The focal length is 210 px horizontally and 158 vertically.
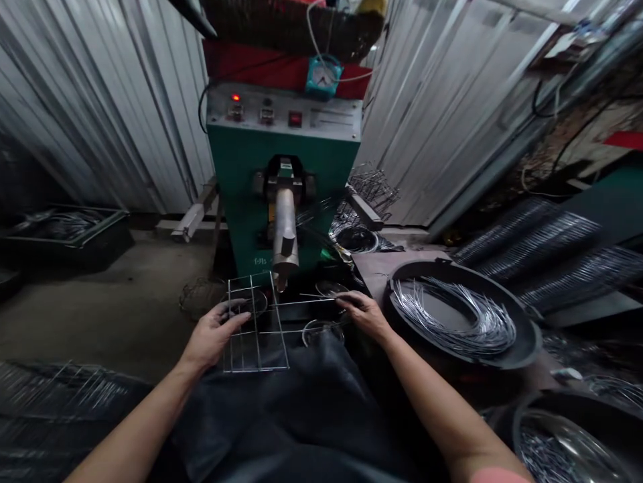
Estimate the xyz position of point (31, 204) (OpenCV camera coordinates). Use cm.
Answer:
(-215.8, -36.0, 146.3)

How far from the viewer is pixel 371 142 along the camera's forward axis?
110.6 cm

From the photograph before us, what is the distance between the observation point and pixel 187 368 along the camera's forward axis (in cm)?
26.4

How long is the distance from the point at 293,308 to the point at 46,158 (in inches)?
60.27

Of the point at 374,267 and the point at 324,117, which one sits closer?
the point at 324,117

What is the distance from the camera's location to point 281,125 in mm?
481

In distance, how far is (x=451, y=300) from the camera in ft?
2.326

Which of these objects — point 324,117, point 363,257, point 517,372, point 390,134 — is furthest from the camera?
point 390,134

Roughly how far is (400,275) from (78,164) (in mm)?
1628

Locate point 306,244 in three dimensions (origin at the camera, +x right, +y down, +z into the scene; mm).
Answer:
(-62, 17, 868)

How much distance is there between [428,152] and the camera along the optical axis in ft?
4.074

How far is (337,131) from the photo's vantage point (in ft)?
1.664

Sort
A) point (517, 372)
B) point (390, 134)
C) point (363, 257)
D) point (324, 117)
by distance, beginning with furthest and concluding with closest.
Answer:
point (390, 134), point (363, 257), point (517, 372), point (324, 117)

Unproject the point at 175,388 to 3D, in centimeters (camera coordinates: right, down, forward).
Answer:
(-18.4, 24.6, 25.1)

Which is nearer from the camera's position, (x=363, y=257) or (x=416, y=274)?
(x=416, y=274)

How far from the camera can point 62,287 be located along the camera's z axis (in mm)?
1027

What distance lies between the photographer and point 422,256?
92.2 centimetres

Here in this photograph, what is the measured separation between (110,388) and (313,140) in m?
0.976

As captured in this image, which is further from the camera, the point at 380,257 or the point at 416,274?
the point at 380,257

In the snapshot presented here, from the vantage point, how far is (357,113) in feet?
1.715

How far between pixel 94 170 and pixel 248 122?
45.24 inches

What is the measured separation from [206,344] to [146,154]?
1.236 meters

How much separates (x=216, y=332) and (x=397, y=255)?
2.521ft
